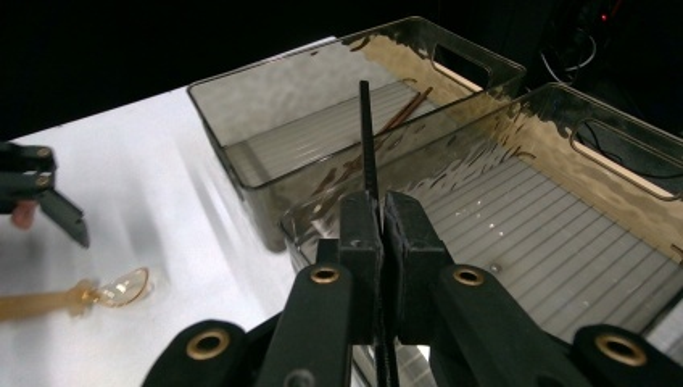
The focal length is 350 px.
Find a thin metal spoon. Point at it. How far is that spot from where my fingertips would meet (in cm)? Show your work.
Where the fingertips would meet: at (368, 214), depth ≈ 11.2 cm
Thin metal spoon: at (115, 294), depth ≈ 25.9 cm
Ahead = object depth - fingertip depth = 25.9 - 11.2 = 14.7 cm
Right of the fingertips ≈ -17.7 cm
Down from the fingertips ≈ 6.9 cm
Straight-line distance = √(ahead² + right² + down²) = √(14.7² + (-17.7)² + 6.9²) = 24.0 cm
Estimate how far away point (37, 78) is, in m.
0.46
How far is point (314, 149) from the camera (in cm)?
35.8
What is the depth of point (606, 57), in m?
1.33
